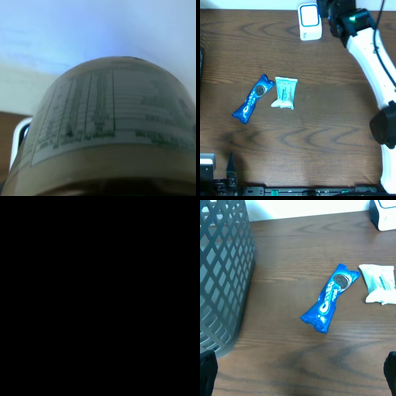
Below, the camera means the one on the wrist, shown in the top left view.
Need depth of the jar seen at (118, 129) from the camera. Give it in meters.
approximately 0.066 meters
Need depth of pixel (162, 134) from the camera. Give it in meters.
approximately 0.066 meters
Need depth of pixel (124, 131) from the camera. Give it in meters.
approximately 0.065 meters
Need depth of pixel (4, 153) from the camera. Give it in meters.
approximately 0.386 meters
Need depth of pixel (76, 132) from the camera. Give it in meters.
approximately 0.068 meters
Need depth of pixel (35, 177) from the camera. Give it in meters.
approximately 0.062 meters
